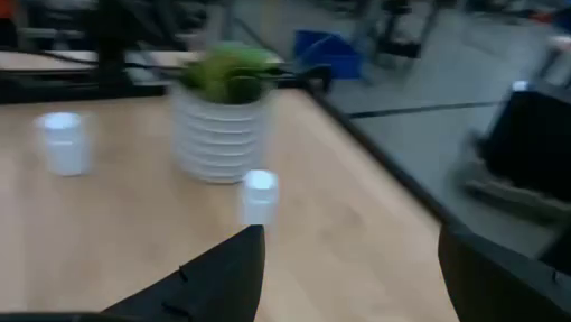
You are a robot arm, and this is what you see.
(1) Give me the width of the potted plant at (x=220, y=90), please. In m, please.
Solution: roughly 0.116 m
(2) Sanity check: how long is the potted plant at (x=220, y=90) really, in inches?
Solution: About 7.0 in, I think.
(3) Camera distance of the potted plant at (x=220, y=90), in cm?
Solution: Its depth is about 43.1 cm.
